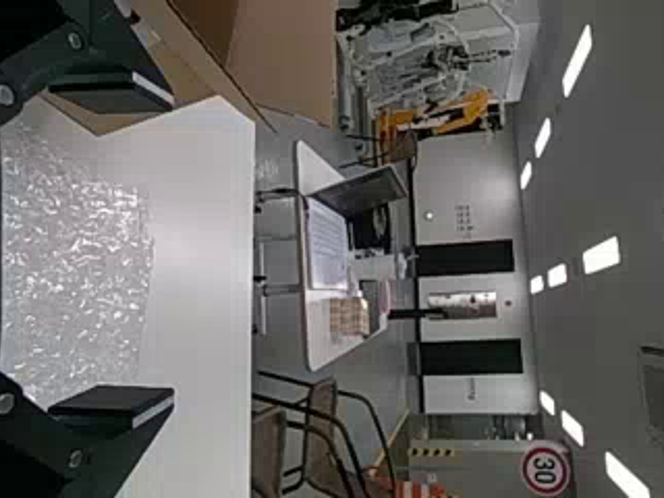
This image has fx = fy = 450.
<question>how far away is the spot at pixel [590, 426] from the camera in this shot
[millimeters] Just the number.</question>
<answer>5600</answer>
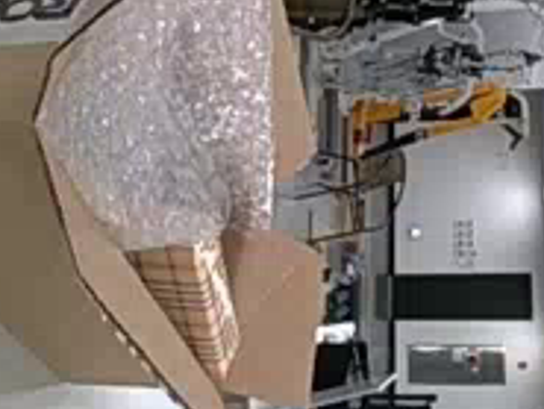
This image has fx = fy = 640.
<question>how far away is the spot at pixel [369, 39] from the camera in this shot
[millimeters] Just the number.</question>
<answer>5079</answer>
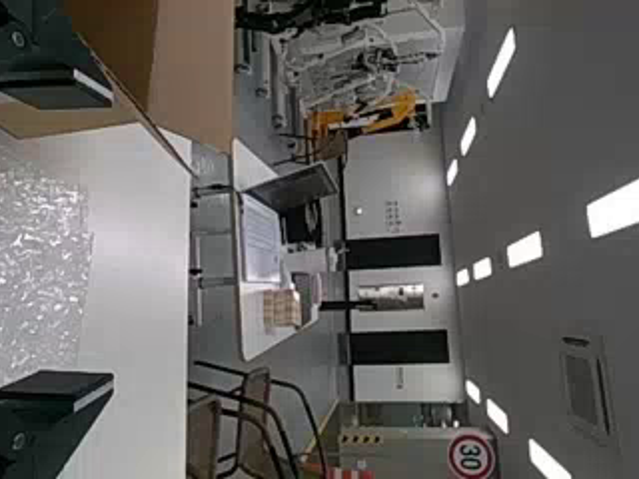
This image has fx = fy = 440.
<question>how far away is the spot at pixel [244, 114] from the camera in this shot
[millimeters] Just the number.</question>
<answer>3579</answer>
